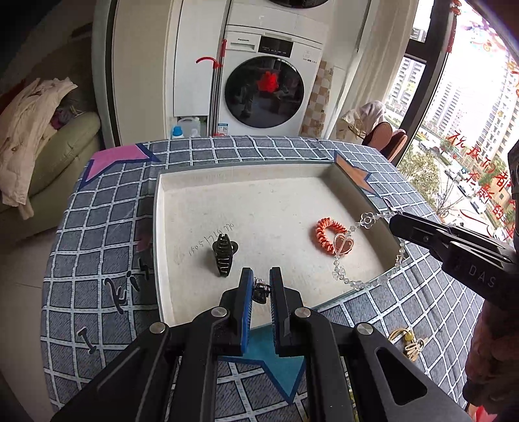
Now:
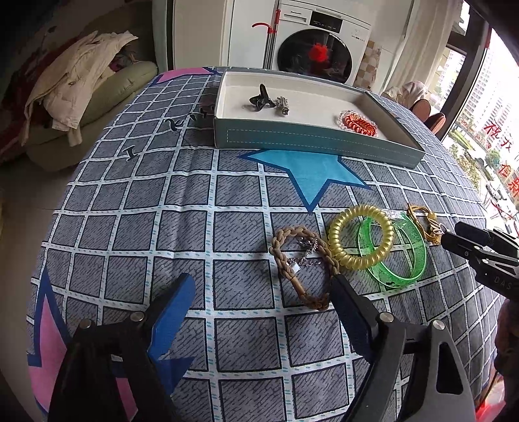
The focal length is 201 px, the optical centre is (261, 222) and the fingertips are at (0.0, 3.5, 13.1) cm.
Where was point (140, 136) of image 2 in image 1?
[86, 310]
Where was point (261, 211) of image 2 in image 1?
[247, 417]
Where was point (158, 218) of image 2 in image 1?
out of view
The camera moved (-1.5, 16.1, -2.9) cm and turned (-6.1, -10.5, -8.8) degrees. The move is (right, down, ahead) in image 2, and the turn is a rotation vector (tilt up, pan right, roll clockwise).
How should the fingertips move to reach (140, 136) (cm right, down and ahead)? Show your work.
In image 1: (86, 310)
Lens distortion: too large to triangulate
Depth by eye ≈ 20.5 cm
Right of the camera ≈ -15.5 cm
Down from the camera ≈ -11.0 cm
Offset = (right, down, depth) - fingertips = (-15.5, -11.0, 20.5) - (0.0, 3.5, 13.1) = (-15.5, -14.5, 7.4) cm
Between the fingers? no
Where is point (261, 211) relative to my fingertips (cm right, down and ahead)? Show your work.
In image 1: (247, 417)
Lens distortion: too large to triangulate
Depth by eye ≈ 15.8 cm
Right of the camera = (x - centre x) * depth / focal length = (261 - 261) * 15.8 / 201 = 0.0 cm
Down from the camera = (y - centre y) * depth / focal length = (211 - 222) * 15.8 / 201 = -0.9 cm
Offset = (right, down, depth) - fingertips = (0.0, -0.9, 15.8) - (0.0, 3.5, 13.1) = (0.0, -4.4, 2.7) cm
Between the fingers? no
